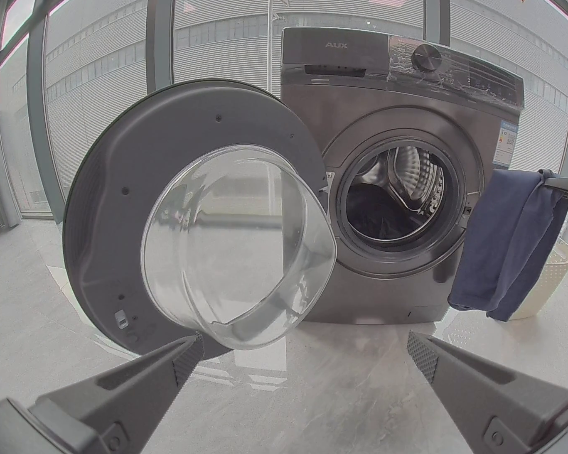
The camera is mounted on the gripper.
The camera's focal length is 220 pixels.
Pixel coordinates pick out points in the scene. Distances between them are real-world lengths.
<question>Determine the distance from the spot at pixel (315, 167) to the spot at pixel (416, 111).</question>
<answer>It comes to 253 millimetres.</answer>
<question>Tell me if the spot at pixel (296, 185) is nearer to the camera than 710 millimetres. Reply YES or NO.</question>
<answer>YES</answer>
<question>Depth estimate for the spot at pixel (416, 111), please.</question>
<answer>About 372 millimetres.</answer>
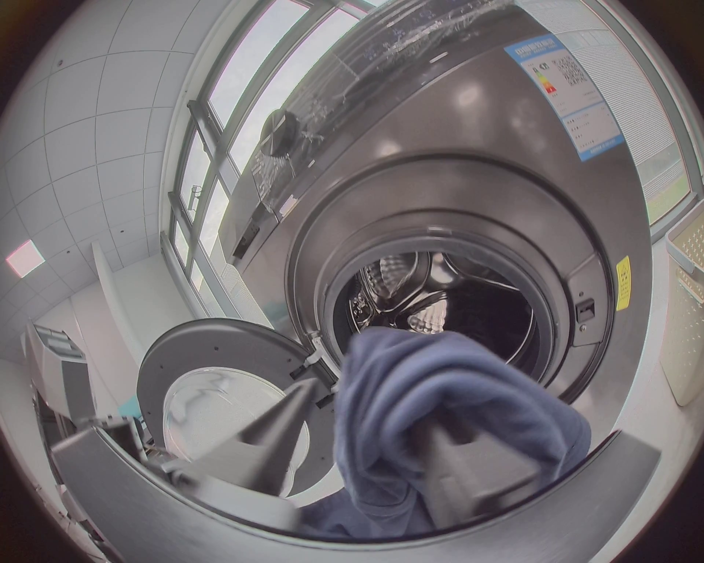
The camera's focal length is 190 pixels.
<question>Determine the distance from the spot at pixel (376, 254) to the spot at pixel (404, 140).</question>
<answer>It comes to 113 millimetres.</answer>
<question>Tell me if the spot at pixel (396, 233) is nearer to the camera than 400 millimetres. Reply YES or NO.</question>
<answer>YES</answer>
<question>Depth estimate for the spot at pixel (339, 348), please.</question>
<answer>About 307 millimetres.</answer>
